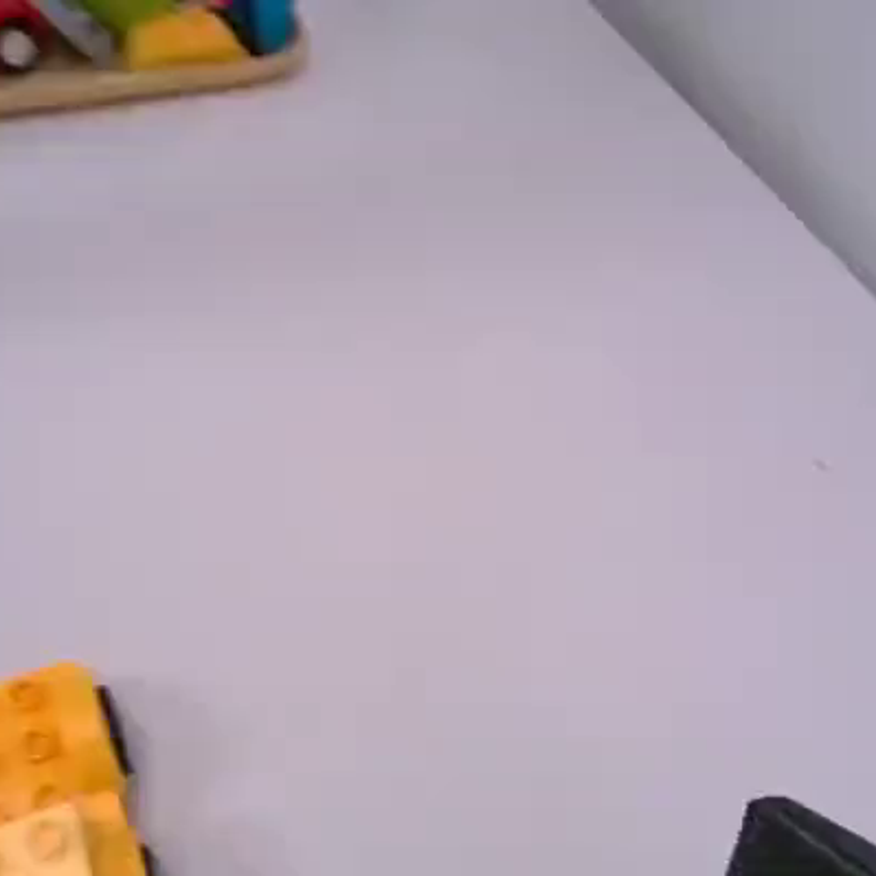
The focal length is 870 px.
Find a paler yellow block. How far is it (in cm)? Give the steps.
Position in the image: (185, 38)
Edge pixels: (126, 42), (231, 33)
Size in pixels = √((231 - 126)² + (42 - 33)²) = 105 px
True size ≈ 5.4 cm
Depth = focal length · true size / size in pixels = 870 · 5.4 / 105 = 44.7 cm
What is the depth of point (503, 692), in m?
0.28
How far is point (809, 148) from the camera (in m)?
0.43
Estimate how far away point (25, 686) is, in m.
0.24
